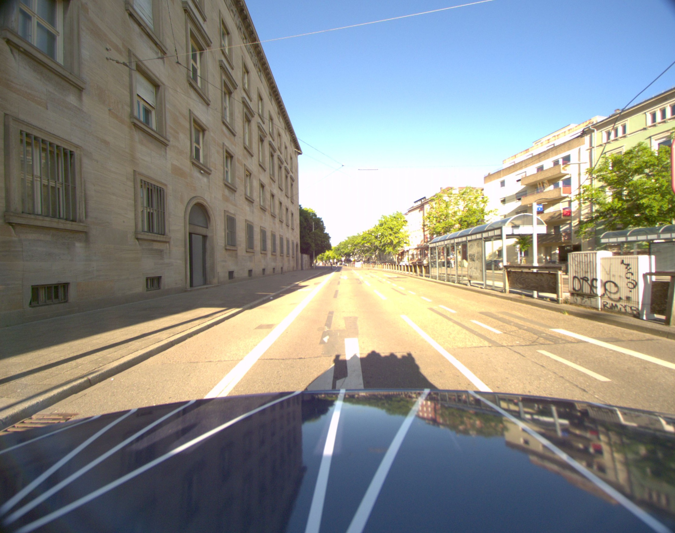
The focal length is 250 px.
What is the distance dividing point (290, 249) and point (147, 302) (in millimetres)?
24325

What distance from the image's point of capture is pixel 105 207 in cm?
799

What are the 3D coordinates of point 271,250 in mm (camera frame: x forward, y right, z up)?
(25284, -6768, 1575)

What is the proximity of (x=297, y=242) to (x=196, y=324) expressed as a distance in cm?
3264

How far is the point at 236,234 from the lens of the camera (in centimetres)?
1713

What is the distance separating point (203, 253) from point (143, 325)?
8.21m

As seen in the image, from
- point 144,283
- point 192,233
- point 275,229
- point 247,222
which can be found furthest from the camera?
point 275,229

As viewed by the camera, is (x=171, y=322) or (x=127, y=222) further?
(x=127, y=222)

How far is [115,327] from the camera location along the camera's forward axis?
6.37 m

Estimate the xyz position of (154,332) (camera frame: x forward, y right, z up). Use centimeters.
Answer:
(597, -433, -156)

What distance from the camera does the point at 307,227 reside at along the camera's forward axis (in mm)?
55407

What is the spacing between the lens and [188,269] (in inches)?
474

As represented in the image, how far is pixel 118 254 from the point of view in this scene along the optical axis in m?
8.37

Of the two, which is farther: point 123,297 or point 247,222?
point 247,222

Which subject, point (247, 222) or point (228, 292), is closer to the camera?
point (228, 292)

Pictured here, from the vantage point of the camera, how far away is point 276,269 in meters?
27.0

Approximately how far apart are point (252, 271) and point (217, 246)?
574 cm

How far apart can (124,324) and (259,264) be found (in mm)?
15346

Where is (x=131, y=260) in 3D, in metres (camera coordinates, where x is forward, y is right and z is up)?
(8.87, -7.24, 0.23)

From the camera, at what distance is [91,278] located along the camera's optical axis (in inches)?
296

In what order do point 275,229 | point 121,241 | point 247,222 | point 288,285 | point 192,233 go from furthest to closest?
1. point 275,229
2. point 247,222
3. point 288,285
4. point 192,233
5. point 121,241

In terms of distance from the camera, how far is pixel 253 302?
10377 mm

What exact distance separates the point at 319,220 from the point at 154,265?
169ft
